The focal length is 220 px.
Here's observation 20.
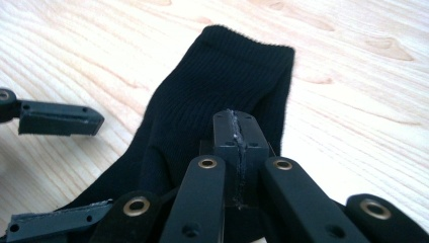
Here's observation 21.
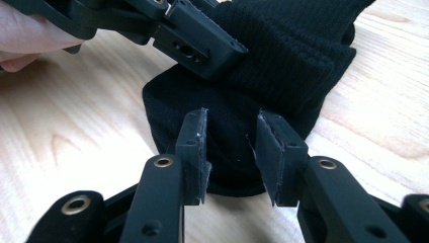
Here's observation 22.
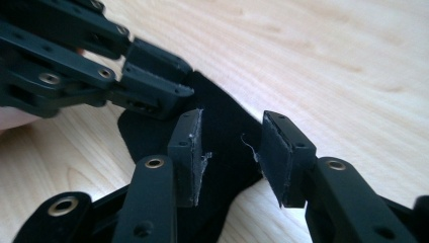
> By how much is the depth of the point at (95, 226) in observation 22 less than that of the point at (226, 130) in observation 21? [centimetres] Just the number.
3.7
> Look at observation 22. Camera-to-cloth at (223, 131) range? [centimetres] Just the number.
13.3
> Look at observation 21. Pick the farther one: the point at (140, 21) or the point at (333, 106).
point at (333, 106)
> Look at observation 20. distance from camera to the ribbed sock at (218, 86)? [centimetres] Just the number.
14.6
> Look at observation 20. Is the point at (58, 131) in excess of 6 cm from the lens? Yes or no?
Yes
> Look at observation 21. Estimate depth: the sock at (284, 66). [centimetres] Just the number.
10.2
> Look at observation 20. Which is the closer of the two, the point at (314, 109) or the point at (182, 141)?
point at (182, 141)
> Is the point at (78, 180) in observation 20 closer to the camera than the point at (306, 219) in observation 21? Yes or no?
No
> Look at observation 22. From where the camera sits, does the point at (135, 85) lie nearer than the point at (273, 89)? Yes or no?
Yes
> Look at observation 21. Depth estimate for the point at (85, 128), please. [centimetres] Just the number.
12.5
